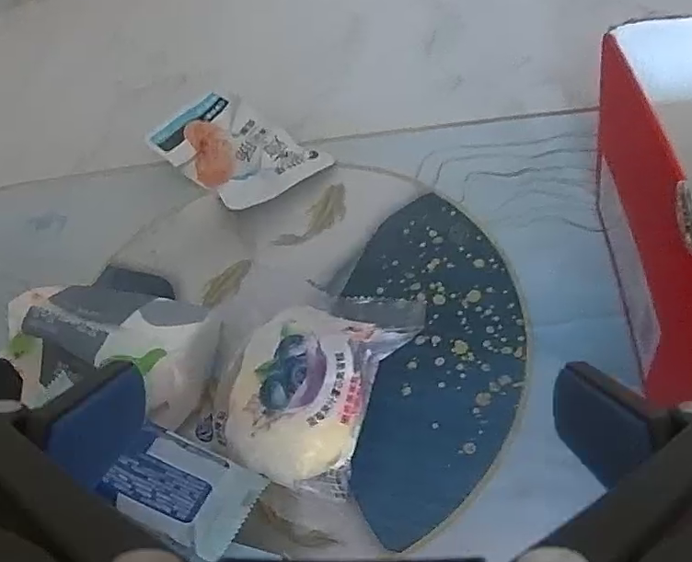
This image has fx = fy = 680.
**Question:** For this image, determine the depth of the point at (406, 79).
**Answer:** 435 mm.

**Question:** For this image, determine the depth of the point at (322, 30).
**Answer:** 492 mm.

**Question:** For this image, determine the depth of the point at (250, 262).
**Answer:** 368 mm.

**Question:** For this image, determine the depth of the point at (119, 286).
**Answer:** 378 mm.

